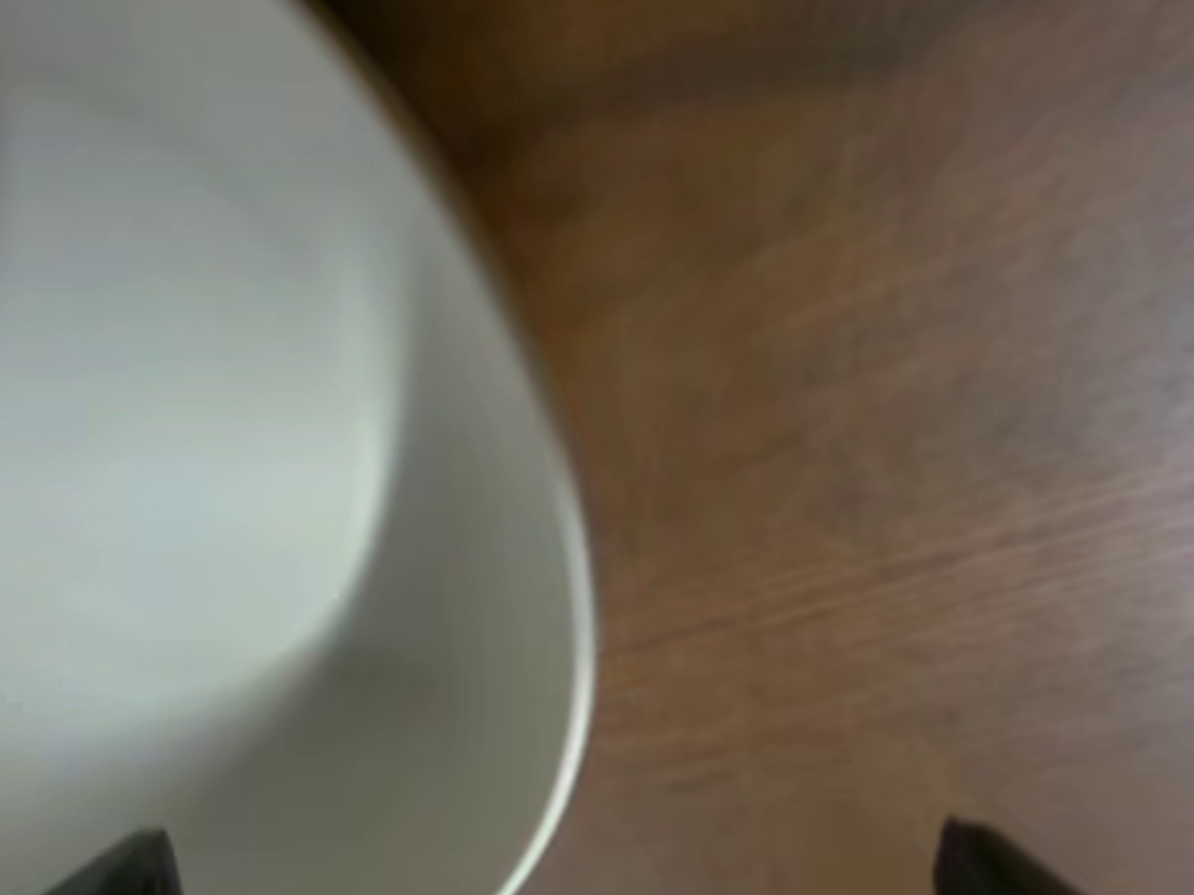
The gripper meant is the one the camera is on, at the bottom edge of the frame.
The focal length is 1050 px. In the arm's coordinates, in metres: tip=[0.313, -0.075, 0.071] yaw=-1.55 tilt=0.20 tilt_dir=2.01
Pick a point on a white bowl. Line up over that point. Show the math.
White bowl: at (53, 545)
Where the gripper would land: (631, 483)
Error right in the image ~ -0.106 m
Error up in the image ~ -0.023 m
Image right, in the arm's axes = (cos(yaw), sin(yaw)) = (cos(-1.55), sin(-1.55)) = (0.021, -1.000)
Image up, in the arm's axes = (-sin(yaw), cos(yaw)) = (1.000, 0.021)
Move = error right * image right + error up * image up = -0.106 * (0.021, -1.000) + (-0.023) * (1.000, 0.021) = (-0.025, 0.106) m
New position = tip + move = (0.313, -0.075) + (-0.025, 0.106) = (0.288, 0.031) m
Length of the move = sqrt((-0.025)**2 + 0.106**2) = 0.109 m
Lined up before moving (within 0.02 m)? 0.109 >= 0.02, so no
